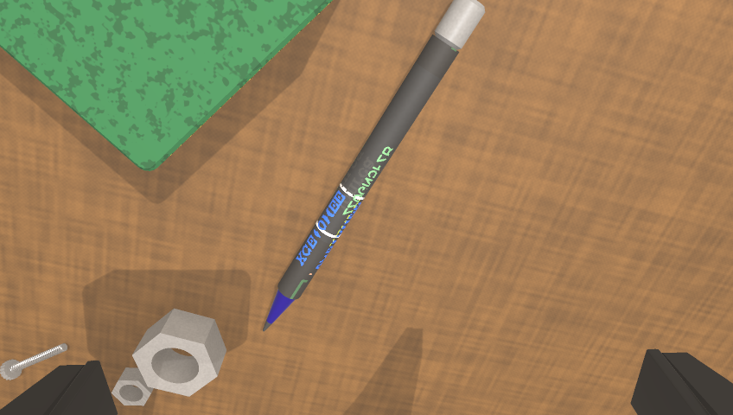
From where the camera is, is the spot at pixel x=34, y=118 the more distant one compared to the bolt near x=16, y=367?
no

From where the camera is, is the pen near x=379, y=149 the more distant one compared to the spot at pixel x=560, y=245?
no

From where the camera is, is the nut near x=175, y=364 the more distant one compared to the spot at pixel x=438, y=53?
yes

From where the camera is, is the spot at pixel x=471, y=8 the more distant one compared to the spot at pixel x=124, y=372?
no

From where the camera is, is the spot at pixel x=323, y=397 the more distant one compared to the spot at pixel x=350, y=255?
yes

